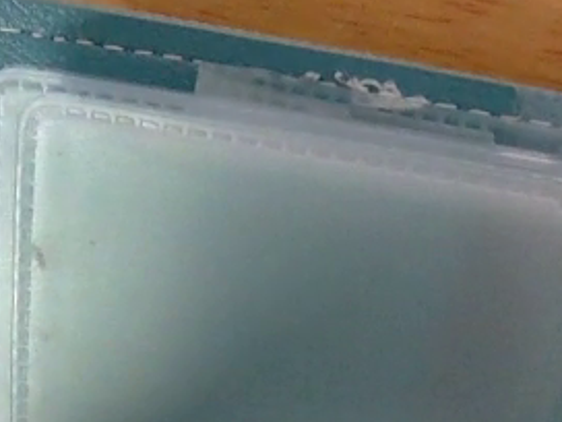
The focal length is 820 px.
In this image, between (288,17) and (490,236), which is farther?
(288,17)

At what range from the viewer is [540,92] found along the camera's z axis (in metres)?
0.07

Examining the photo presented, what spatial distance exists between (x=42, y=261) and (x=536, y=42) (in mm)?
54

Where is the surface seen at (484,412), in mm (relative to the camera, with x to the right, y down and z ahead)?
(21, 20, 80)

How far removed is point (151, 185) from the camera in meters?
0.08

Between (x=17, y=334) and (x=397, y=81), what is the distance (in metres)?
0.05

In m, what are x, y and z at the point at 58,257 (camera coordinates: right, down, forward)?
(-0.023, 0.005, 0.083)

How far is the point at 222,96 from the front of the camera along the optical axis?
79mm

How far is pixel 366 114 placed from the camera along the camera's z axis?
7.9 cm

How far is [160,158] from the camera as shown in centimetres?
7.8

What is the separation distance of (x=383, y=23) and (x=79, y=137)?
35mm

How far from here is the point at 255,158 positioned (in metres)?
0.08

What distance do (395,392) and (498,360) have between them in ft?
0.04

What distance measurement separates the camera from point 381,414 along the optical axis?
0.08 m

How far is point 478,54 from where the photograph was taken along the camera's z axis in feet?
0.28

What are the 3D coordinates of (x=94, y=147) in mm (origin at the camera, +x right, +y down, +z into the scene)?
(-18, -6, 79)

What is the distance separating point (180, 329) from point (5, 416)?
0.081 ft

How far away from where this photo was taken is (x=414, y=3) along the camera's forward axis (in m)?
0.09
